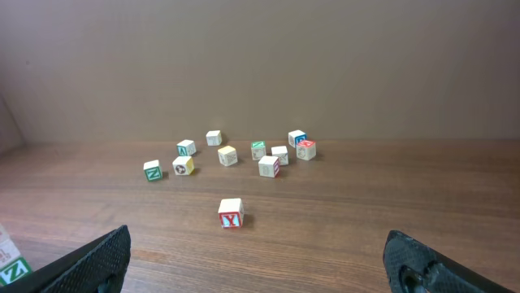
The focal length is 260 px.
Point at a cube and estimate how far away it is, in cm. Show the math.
Location: (231, 207)
Opposite edges: (231, 198), (231, 227)
Size in pixels = 227 - 198 = 29 px
Actual size ~ 4.1 cm
Distance = focal length * actual size / size in pixels = 260 * 4.1 / 29 = 36.8 cm
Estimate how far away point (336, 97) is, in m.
0.577
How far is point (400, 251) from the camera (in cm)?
8.4
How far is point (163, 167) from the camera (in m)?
0.595
